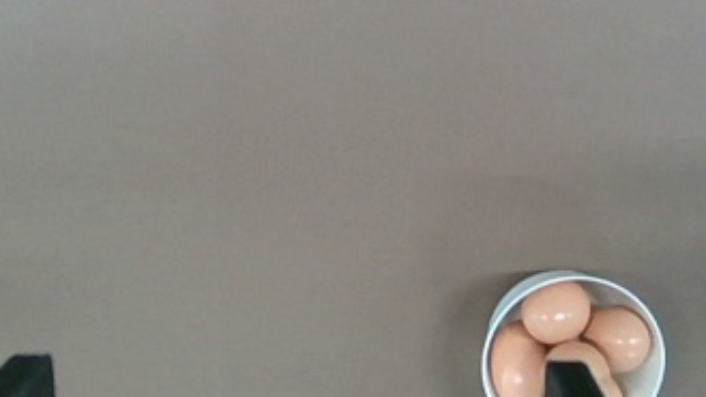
Input: Planning a pinch grasp on the egg at (554,314): how wide is it (centimeters)?
Output: That'd be about 4.3 centimetres.
Input: What's the depth to the egg at (554,314) (centimeters)?
Output: 51.6 centimetres.
Input: Estimate the distance between the camera and the white bowl. Report lengths in centimeters.
Output: Roughly 52.8 centimetres from the viewpoint.
